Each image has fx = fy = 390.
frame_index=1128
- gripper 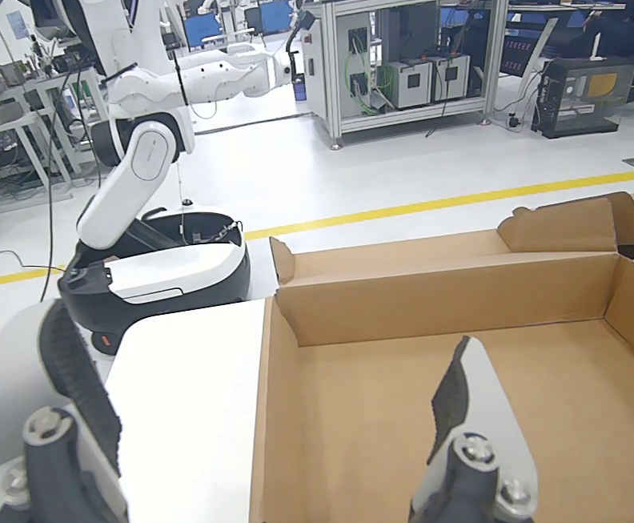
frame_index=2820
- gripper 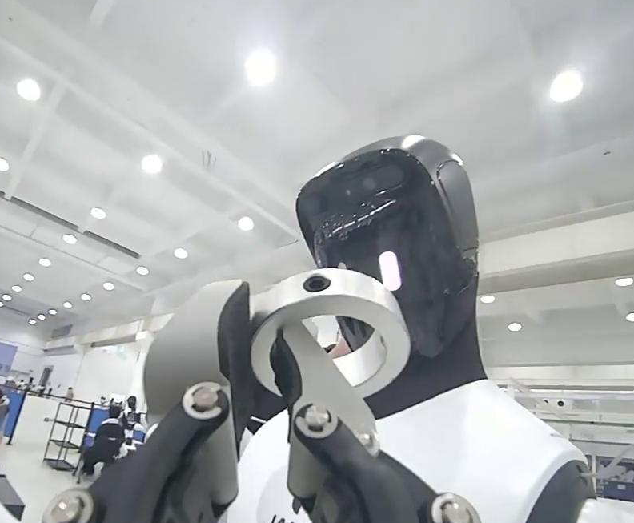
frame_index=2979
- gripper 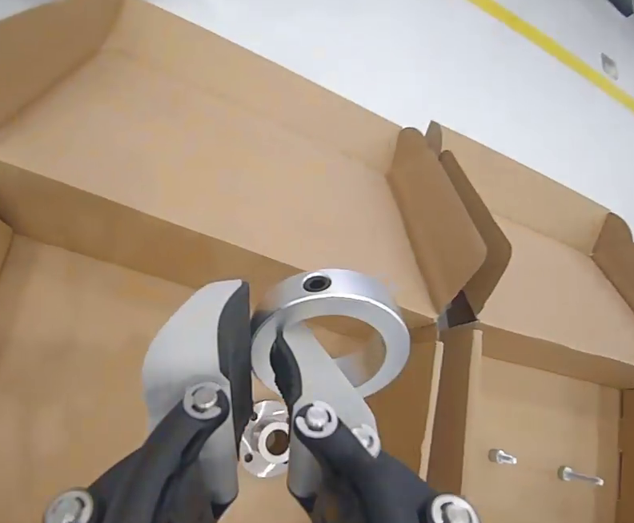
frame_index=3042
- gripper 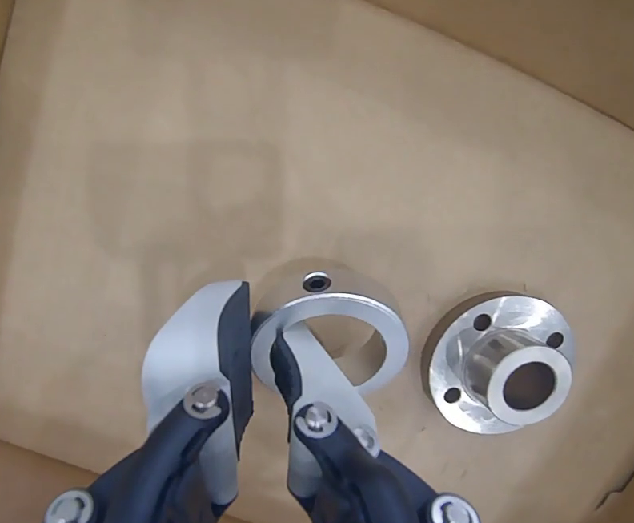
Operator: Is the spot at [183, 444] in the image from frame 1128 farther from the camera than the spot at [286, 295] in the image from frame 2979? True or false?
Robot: True
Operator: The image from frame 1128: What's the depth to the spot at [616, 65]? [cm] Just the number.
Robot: 274
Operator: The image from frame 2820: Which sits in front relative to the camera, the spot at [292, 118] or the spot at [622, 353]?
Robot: spot at [292, 118]
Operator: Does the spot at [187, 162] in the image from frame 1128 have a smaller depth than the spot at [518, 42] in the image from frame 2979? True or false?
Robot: False
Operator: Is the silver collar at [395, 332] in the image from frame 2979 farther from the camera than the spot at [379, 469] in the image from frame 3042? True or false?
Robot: True
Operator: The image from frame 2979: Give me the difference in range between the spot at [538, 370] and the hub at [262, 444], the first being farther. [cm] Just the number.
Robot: 17
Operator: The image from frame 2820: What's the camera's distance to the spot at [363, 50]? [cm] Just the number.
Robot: 428
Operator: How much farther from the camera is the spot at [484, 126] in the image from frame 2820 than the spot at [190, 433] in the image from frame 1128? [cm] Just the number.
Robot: 450
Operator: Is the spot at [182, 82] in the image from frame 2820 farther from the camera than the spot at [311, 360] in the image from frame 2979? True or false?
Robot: True
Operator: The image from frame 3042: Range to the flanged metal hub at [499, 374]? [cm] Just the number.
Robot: 13
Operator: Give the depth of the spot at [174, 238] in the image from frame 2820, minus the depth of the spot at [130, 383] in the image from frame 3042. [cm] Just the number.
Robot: 657
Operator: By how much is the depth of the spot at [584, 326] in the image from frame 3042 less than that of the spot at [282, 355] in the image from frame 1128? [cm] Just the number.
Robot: 16
